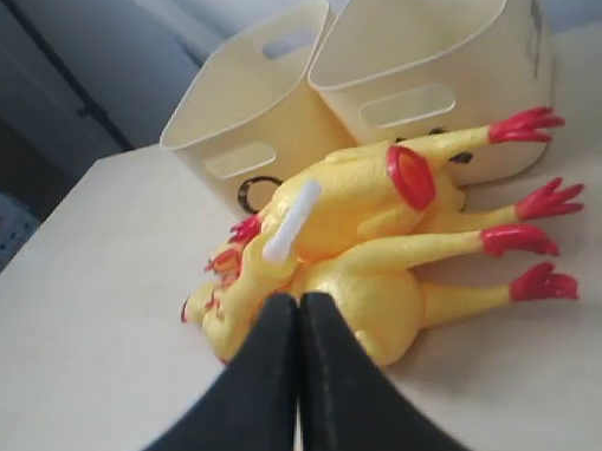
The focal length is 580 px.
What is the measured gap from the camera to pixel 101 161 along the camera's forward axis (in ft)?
3.67

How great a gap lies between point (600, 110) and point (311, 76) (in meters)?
0.25

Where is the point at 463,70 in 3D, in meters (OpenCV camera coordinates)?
(0.119, -0.114, 0.423)

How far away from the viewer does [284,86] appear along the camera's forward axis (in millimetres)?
753

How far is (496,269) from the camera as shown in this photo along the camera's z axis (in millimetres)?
441

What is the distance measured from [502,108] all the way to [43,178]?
1.75 metres

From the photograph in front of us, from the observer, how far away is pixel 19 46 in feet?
4.84

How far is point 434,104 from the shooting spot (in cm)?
46.4

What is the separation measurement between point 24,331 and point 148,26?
65.8cm

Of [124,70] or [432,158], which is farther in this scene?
[124,70]

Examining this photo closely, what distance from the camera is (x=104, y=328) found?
2.236 feet

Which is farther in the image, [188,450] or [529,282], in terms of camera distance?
[529,282]

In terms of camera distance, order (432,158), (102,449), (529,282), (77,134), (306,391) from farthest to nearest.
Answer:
(77,134) > (102,449) > (432,158) > (529,282) > (306,391)

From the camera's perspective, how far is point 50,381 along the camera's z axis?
2.183 ft

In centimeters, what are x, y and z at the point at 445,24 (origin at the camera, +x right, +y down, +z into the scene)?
(16.4, -22.9, 64.8)

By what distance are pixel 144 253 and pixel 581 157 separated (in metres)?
0.52

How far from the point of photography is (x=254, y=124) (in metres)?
0.51

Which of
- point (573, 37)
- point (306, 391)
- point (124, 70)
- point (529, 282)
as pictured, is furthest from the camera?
point (124, 70)

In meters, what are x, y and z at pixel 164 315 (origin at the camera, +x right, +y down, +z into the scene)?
(-0.146, 0.096, 0.634)

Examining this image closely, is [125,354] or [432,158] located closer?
[432,158]

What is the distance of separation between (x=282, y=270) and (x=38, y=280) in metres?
0.60

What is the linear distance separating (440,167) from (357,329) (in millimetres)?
144

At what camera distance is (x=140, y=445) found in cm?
51.9
